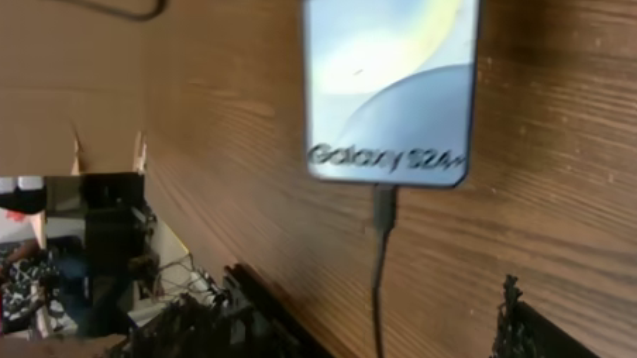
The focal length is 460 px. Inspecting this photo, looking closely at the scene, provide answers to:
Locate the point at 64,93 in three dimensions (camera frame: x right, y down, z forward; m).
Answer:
(-0.408, -0.139, 0.770)

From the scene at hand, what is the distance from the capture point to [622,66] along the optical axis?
8.25 inches

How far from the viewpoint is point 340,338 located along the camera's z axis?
0.417 metres

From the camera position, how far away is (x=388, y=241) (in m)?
0.353

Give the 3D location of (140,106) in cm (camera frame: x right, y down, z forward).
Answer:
(-31.7, -13.1, 84.5)

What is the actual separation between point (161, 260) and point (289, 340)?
2944 mm

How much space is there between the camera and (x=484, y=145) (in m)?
0.278

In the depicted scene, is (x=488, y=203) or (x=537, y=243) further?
(x=488, y=203)

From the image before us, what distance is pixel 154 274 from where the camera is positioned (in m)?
3.210

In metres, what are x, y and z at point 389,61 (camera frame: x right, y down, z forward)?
(0.025, -0.042, 0.159)

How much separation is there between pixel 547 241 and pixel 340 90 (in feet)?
0.529

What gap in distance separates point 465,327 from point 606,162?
0.469ft

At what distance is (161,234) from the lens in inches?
126.12

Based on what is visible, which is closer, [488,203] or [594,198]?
[594,198]

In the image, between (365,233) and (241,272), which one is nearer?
(365,233)

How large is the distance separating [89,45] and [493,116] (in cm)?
71.3

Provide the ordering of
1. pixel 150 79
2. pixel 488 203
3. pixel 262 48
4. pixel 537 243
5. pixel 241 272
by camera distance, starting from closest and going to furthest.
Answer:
pixel 537 243
pixel 488 203
pixel 262 48
pixel 241 272
pixel 150 79

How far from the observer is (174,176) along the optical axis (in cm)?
75.4

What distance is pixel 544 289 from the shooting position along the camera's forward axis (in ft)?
0.832

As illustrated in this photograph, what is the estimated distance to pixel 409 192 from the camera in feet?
1.101

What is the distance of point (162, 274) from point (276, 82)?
293.5 centimetres

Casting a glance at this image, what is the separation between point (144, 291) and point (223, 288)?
2859mm

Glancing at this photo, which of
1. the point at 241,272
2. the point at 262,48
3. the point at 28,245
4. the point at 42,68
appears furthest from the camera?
the point at 28,245
